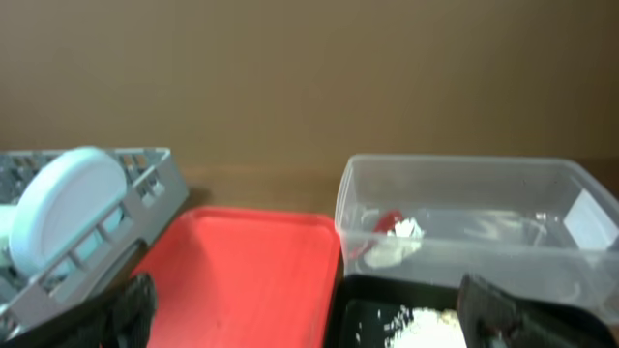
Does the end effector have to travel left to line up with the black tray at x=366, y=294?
No

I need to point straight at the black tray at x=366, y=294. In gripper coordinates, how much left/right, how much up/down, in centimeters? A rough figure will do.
right by 7 and down by 23

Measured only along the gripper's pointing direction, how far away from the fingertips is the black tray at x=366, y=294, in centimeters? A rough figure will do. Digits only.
22

